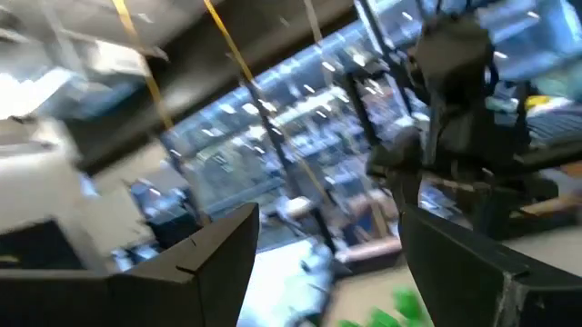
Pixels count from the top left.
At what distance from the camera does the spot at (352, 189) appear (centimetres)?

Somewhere near 317.1 cm.

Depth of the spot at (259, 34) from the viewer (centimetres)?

Looks like 297.3 cm.

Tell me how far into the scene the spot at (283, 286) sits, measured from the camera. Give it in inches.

104.7 in or so.

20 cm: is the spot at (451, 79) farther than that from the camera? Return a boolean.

true

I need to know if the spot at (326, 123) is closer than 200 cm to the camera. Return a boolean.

false

